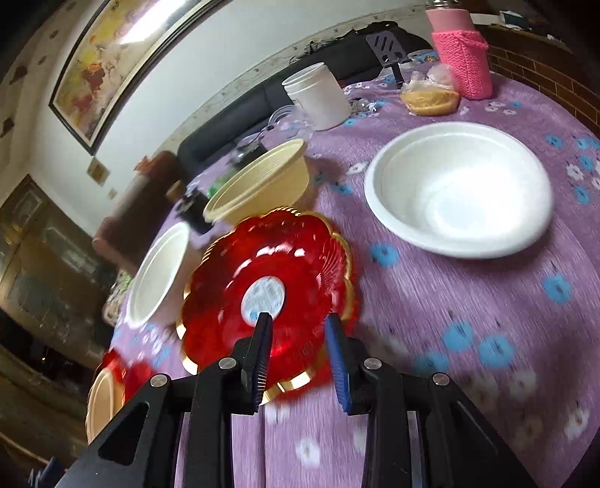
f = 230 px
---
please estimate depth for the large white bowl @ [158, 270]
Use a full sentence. Along the camera's viewing axis, the large white bowl @ [158, 270] is 304 mm out.
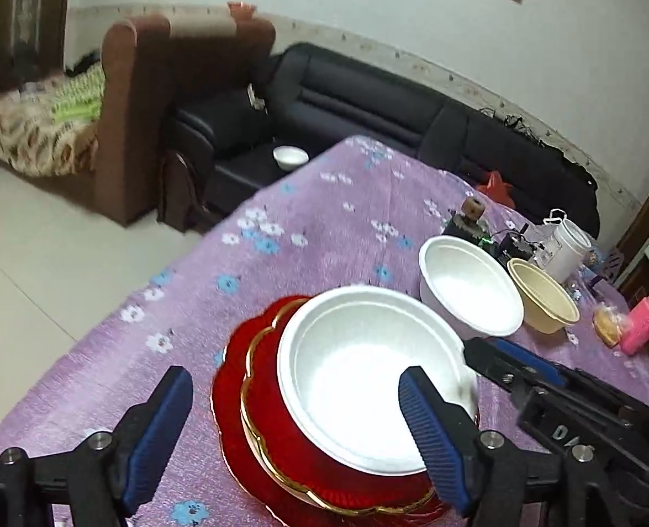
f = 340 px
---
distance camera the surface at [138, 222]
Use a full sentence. In this image, the depth of the surface at [138, 222] is roughly 1418 mm.
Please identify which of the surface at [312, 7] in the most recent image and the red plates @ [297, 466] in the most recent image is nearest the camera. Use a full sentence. The surface at [312, 7] in the most recent image and the red plates @ [297, 466] in the most recent image differ in depth, and the closer of them is the red plates @ [297, 466] in the most recent image.
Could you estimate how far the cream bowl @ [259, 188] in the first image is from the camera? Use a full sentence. The range from the camera to the cream bowl @ [259, 188] in the first image is 193 mm.
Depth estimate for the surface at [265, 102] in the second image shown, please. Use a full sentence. The camera is separated from the surface at [265, 102] in the second image shown by 1497 mm.
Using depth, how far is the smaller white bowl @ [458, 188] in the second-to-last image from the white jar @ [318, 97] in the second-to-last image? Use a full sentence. The 3D distance between the smaller white bowl @ [458, 188] in the second-to-last image and the white jar @ [318, 97] in the second-to-last image comes to 262 mm.
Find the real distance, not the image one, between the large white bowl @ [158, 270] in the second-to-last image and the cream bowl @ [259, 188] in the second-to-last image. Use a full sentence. The large white bowl @ [158, 270] in the second-to-last image and the cream bowl @ [259, 188] in the second-to-last image are 223 mm apart.
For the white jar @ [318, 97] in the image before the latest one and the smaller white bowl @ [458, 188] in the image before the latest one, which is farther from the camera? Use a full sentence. Checking the white jar @ [318, 97] in the image before the latest one against the smaller white bowl @ [458, 188] in the image before the latest one, the farther from the camera turns out to be the white jar.
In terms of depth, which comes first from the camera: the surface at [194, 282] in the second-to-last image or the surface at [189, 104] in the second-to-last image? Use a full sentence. Looking at the surface at [194, 282] in the second-to-last image and the surface at [189, 104] in the second-to-last image, what sits nearer the lens is the surface at [194, 282] in the second-to-last image.
